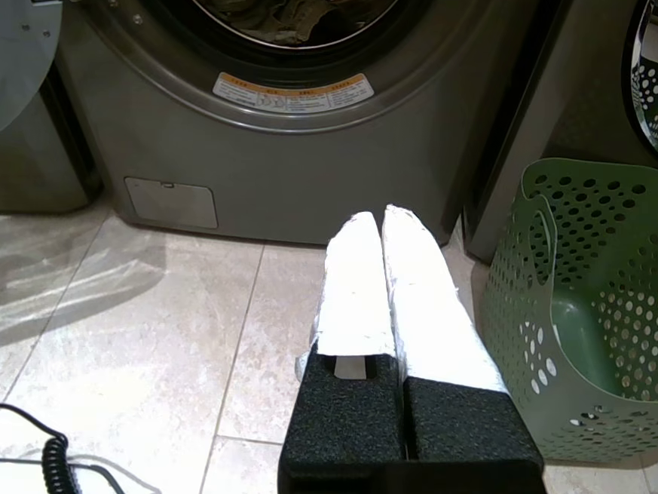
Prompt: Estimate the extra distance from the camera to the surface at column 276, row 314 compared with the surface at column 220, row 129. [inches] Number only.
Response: 4.6

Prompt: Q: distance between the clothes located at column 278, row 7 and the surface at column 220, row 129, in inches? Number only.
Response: 8.1

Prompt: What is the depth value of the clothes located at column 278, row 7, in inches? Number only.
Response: 25.9

